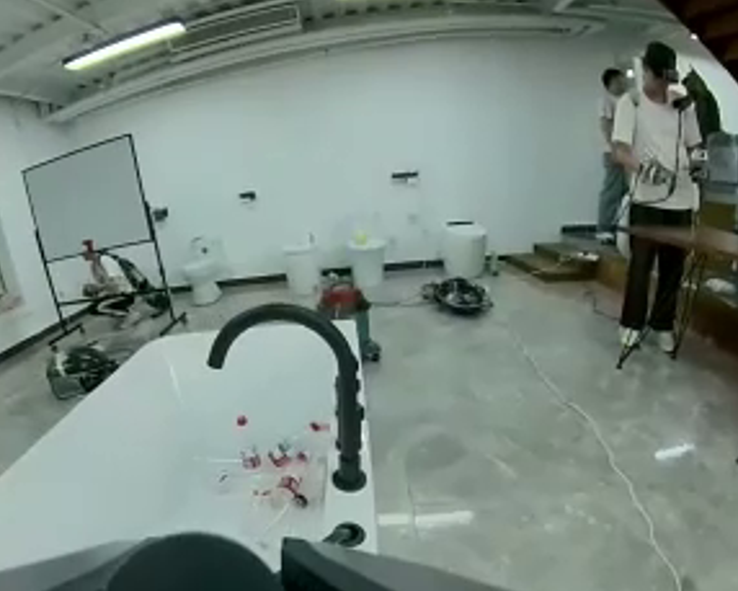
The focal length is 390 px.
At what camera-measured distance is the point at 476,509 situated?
127.4cm

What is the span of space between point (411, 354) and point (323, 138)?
297.3 centimetres

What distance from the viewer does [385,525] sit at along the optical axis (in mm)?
1200

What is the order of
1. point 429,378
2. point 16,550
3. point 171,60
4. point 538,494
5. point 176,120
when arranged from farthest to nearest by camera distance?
point 176,120 → point 171,60 → point 429,378 → point 538,494 → point 16,550

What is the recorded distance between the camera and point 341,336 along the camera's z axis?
53.6 cm

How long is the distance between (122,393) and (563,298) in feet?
11.665

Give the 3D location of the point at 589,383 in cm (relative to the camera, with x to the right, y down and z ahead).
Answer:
(121.1, 43.3, 210.2)

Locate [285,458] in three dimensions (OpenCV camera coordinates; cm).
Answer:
(-26.1, 54.7, 122.4)

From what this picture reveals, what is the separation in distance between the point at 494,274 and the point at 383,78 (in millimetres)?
2455

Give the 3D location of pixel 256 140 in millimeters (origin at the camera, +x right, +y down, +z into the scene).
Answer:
(-1214, -1839, 4351)

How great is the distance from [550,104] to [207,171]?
4086 millimetres

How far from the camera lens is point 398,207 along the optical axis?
15.476 feet

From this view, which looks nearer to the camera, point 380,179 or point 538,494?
point 538,494

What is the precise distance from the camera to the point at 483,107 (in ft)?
14.773

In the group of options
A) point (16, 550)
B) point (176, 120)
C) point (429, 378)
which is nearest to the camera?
point (16, 550)

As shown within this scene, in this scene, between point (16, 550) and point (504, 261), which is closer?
point (16, 550)

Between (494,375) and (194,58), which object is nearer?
(494,375)

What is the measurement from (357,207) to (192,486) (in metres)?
3.949

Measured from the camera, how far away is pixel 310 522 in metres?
1.001

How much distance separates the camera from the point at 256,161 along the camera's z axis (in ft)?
14.467

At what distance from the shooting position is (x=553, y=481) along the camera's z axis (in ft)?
4.573

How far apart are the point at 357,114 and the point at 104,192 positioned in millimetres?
2866

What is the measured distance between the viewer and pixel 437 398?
200.4cm
